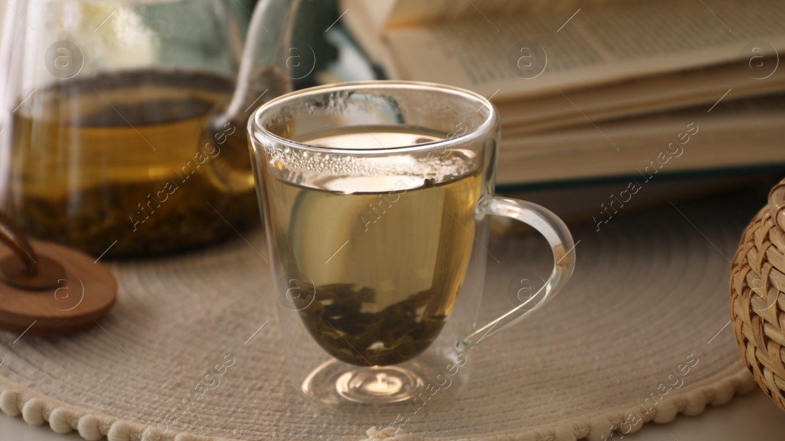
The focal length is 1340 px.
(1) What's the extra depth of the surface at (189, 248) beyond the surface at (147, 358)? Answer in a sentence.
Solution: My estimate is 81mm.
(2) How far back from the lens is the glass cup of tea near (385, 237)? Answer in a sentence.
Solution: That's 462mm.
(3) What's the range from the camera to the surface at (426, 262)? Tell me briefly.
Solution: About 471mm from the camera.
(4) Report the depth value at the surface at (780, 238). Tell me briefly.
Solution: Approximately 438mm.
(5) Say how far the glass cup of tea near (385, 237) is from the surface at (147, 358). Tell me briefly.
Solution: roughly 113mm
